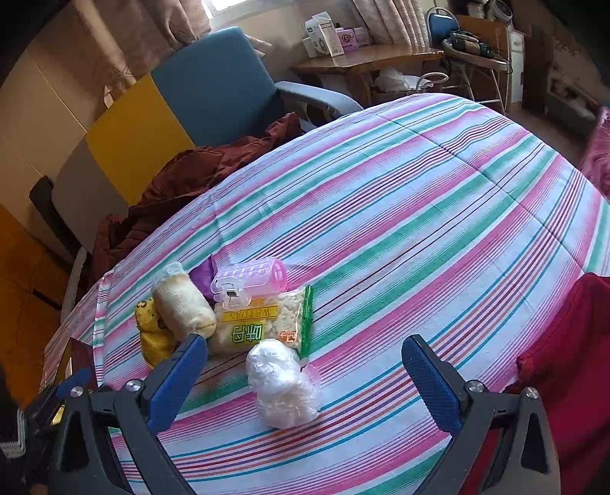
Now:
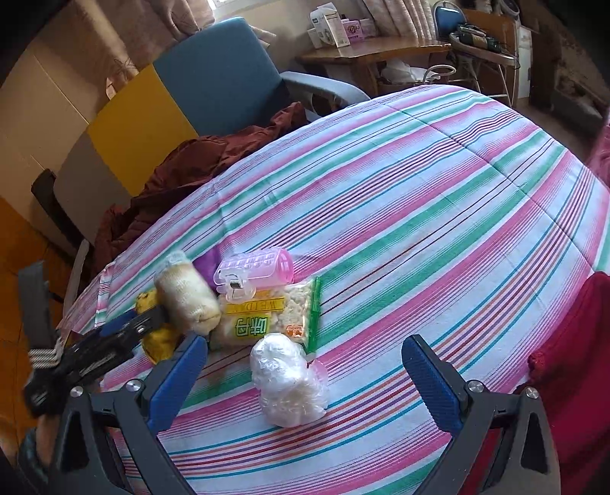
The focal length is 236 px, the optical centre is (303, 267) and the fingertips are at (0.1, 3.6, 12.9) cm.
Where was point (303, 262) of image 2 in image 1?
[297, 271]
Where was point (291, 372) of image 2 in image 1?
[284, 376]
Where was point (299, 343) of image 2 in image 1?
[293, 348]
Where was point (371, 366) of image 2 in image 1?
[362, 370]
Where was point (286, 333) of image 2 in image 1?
[280, 339]
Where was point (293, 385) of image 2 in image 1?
[287, 388]
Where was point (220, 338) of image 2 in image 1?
[216, 345]
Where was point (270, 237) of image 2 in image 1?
[265, 247]
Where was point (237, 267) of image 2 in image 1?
[233, 277]
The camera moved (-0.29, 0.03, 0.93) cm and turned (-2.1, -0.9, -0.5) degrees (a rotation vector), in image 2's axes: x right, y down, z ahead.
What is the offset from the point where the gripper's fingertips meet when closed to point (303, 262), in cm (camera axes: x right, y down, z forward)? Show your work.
Match in image 1: (297, 271)
Lens distortion: small
With the camera's turn undone = (297, 271) rotated by (2.1, 0.9, 0.5) degrees = (301, 262)
Disparity in x = 301 - 303 = -2 px, too small to triangulate
Estimated depth ~ 22.5 cm
Right of the camera = (x - centre x) * depth / focal length = (303 - 303) * 22.5 / 236 = 0.0 cm
Down from the camera = (y - centre y) * depth / focal length = (262 - 267) * 22.5 / 236 = -0.5 cm
Offset = (right, down, depth) - fingertips = (0.0, -0.5, 22.5) - (0.1, 3.6, 12.9) = (-0.1, -4.1, 9.6) cm
Is that point where the fingertips would close? no
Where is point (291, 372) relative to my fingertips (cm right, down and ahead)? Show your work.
Match in image 1: (284, 376)
Lens distortion: small
With the camera's turn undone = (284, 376) rotated by (2.1, 0.9, 0.5) degrees = (287, 365)
Disparity in y = 365 - 372 = -7 px, too small to triangulate
Estimated depth ~ 14.1 cm
Right of the camera ~ -0.8 cm
Down from the camera ~ 6.8 cm
Offset = (right, down, depth) - fingertips = (-0.8, 6.8, 14.1) - (0.1, 3.6, 12.9) = (-0.9, 3.2, 1.2) cm
Is that point where the fingertips would close? no
